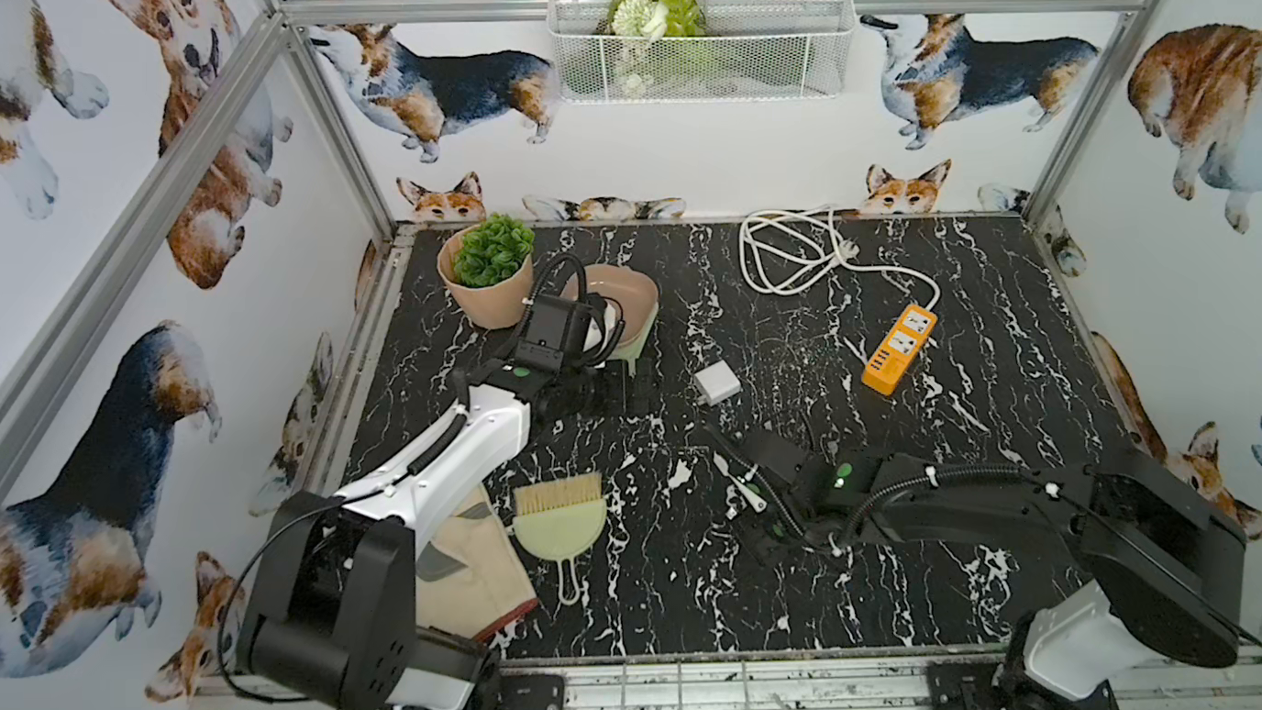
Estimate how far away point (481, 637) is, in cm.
80.7
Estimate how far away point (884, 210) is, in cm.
128.6
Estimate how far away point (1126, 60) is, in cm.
100.9
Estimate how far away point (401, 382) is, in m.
1.04
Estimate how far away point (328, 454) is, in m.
0.99
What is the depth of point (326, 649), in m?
0.43
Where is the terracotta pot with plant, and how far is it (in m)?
(487, 267), 1.021 m
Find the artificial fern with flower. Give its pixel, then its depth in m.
(658, 12), 0.832 m
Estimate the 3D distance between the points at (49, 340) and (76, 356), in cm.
2.2
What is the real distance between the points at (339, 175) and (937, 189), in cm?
103.8
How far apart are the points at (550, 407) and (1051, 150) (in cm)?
98.1
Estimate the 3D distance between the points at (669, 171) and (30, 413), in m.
0.89
